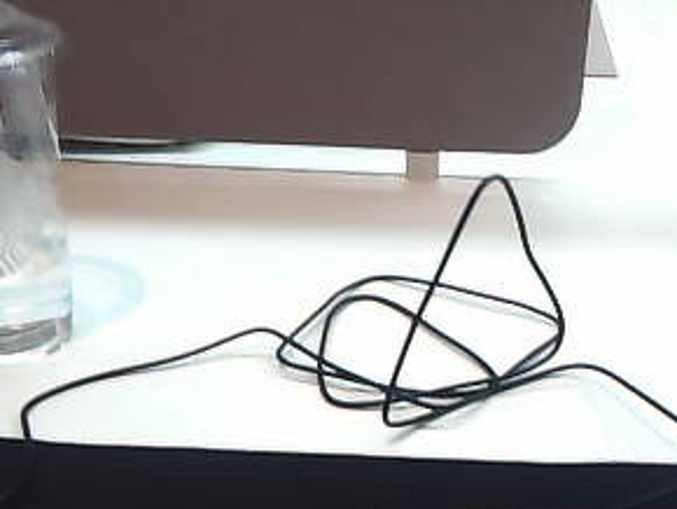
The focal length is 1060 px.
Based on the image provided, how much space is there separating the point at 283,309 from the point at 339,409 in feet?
0.338

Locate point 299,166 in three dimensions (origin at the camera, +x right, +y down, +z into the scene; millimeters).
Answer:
(-27, -61, 759)

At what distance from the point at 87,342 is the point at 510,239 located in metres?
0.259

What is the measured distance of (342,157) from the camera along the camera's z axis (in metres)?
0.769

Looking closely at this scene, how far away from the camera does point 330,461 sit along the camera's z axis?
0.425 m

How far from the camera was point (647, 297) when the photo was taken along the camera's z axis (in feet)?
1.857

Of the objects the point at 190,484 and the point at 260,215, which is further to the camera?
the point at 260,215

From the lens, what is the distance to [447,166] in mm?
755

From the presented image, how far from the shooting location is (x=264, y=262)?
0.612 metres

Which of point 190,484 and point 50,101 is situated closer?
point 190,484

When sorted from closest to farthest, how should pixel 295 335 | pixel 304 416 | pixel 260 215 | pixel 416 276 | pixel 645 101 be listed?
pixel 304 416, pixel 295 335, pixel 416 276, pixel 260 215, pixel 645 101

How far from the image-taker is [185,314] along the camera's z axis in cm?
55.5

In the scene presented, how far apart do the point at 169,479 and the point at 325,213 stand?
29.7cm

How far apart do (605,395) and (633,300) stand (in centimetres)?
10.3

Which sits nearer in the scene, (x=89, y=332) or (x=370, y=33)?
(x=89, y=332)

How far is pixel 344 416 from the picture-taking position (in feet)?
1.518

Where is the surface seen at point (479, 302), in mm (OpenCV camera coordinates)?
(76, 25, 565)

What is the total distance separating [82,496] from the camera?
0.406 meters

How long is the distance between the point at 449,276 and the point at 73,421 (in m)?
0.228

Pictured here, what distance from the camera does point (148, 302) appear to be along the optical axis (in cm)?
57.0

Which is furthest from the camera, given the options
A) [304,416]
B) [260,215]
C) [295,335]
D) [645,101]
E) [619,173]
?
[645,101]

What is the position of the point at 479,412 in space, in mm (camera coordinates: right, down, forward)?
(63, 70, 465)

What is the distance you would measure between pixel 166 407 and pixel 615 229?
0.315m
